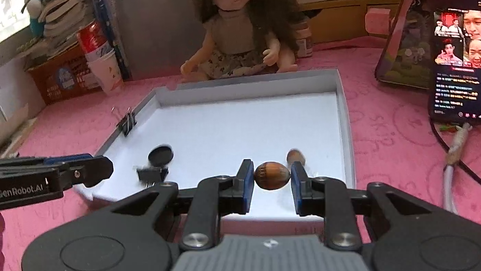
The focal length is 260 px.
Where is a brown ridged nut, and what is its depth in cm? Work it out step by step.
Position in the image: (271, 174)
Edge pixels: (272, 161), (272, 190)
Apparent size = 190 - 161 = 29 px
Actual size ≈ 1.6 cm
Depth = focal length × actual size / apparent size = 260 × 1.6 / 29 = 14.3 cm
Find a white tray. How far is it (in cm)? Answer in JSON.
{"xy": [218, 123], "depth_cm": 34.0}
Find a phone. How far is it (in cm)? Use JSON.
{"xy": [464, 77], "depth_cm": 22.5}
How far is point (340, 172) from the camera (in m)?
0.233
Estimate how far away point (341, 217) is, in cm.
6.8
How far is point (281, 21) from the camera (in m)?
0.425
